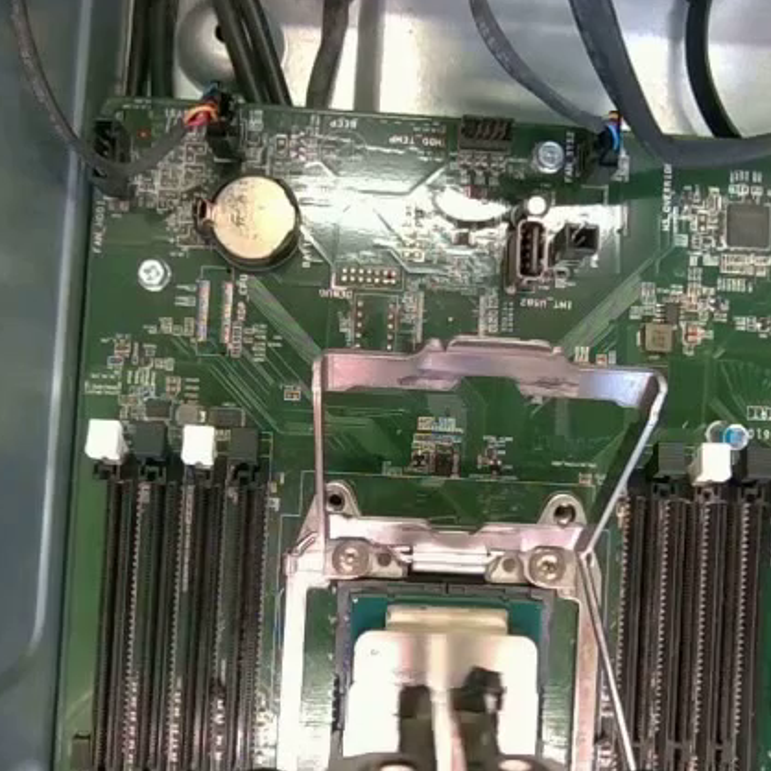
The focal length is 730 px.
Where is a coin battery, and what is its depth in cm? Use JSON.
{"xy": [257, 218], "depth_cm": 17.4}
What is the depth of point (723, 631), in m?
0.18
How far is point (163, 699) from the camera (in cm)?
17.2
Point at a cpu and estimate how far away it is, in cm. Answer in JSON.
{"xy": [386, 672], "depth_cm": 16.8}
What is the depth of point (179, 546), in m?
0.17
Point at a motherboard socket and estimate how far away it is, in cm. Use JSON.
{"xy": [307, 664], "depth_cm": 17.4}
